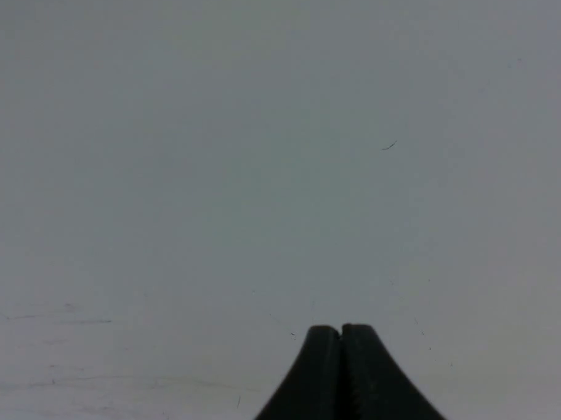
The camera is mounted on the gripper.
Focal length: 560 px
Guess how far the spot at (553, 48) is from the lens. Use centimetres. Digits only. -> 37.6
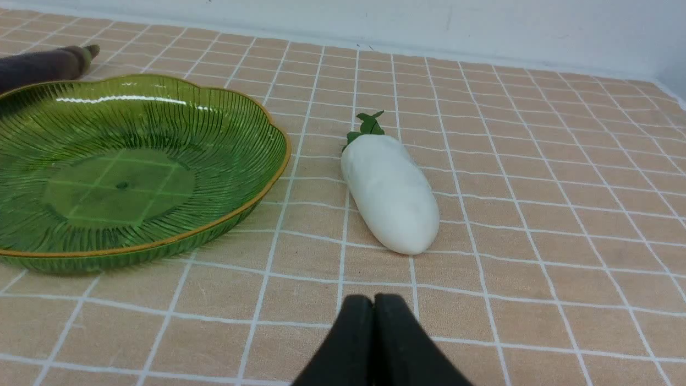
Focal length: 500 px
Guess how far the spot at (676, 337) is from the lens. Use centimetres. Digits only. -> 31.1
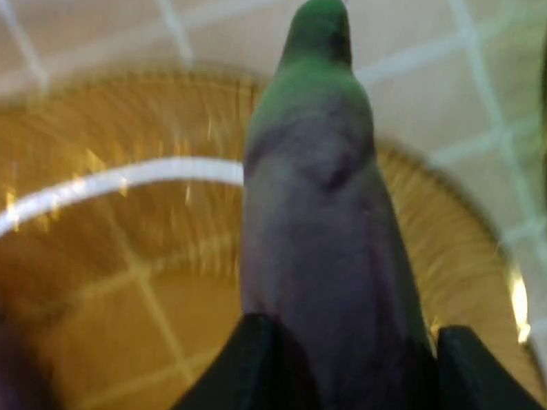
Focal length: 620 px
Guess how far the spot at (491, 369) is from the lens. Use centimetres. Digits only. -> 9.3
